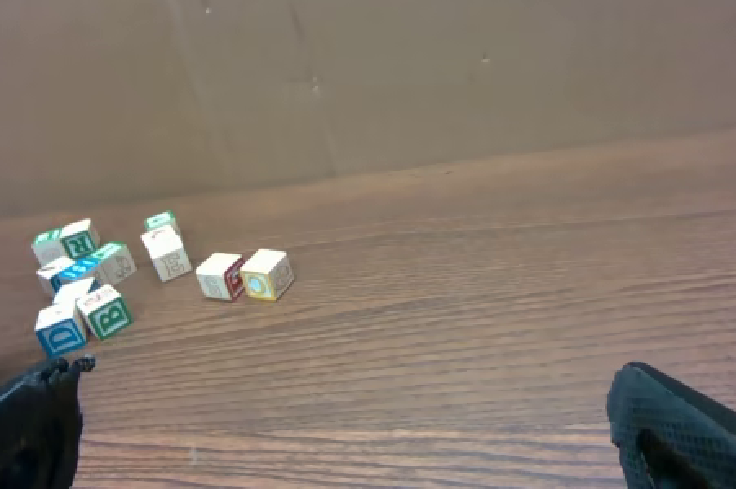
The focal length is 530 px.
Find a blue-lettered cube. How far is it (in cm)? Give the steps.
Position in the image: (59, 323)
Edges: (52, 305), (67, 350)
Size in pixels = √((67 - 52)² + (350 - 305)²) = 47 px
Real size ≈ 4.0 cm
Distance = focal length × real size / size in pixels = 530 × 4.0 / 47 = 45.1 cm
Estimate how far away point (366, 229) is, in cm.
52.2
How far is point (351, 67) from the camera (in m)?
0.592
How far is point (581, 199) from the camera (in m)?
0.488
